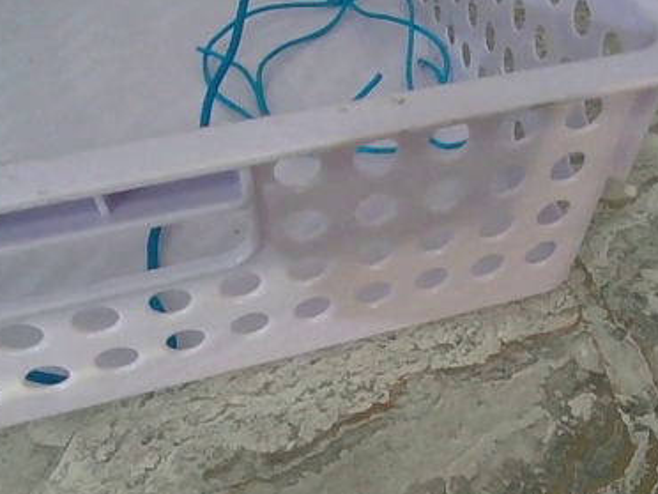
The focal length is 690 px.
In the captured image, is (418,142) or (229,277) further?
(229,277)

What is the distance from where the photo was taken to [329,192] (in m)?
0.129

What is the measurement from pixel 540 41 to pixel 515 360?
0.087 m

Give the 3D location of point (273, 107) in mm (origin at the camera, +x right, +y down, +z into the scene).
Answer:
(-19, -49, 251)

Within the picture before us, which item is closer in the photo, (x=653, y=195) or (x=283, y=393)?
(x=283, y=393)

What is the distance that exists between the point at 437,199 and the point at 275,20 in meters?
0.174

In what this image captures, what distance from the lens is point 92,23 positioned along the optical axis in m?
0.292

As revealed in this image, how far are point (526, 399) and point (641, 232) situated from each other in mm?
74

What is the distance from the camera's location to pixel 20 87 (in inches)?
10.43

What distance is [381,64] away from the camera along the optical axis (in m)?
0.264

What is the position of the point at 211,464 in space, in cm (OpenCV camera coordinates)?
(-2.8, 5.2, 16.4)

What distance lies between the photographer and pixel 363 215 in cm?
13.9

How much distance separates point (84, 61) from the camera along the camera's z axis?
0.901ft

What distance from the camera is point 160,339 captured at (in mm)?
158

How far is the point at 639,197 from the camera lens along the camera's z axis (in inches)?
8.54

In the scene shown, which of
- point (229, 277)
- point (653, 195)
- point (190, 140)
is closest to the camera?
point (190, 140)

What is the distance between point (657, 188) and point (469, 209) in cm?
10.8

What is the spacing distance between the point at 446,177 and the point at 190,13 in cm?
19.5

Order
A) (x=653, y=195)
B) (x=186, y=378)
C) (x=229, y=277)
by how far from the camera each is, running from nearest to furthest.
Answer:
1. (x=229, y=277)
2. (x=186, y=378)
3. (x=653, y=195)

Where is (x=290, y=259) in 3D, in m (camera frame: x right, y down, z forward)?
(-0.008, 0.003, 0.145)

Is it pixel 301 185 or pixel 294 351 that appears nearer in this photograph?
pixel 301 185

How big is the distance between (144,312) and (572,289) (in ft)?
0.384

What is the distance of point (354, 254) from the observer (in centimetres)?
15.0
